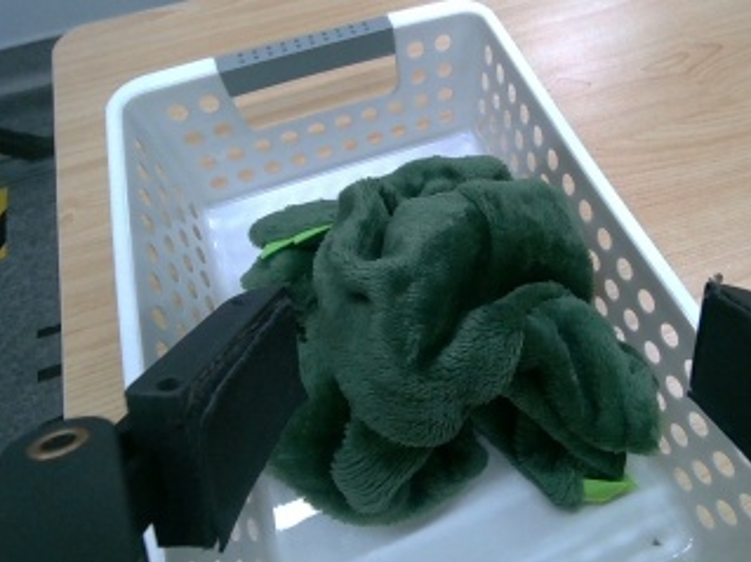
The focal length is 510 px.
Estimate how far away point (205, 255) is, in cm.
25.2
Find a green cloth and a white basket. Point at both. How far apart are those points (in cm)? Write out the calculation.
Green cloth: pixel (462, 346), depth ≈ 13.8 cm
White basket: pixel (205, 172), depth ≈ 25.5 cm
Gap in the image plane ≈ 14.4 cm
Depth gap = 25.5 − 13.8 = 11.7 cm
Total distance = √(gap in the image plane² + depth gap²) = √(14.4² + 11.7²) = 18.6 cm
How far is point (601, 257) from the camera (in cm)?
19.6
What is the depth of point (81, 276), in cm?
25.7
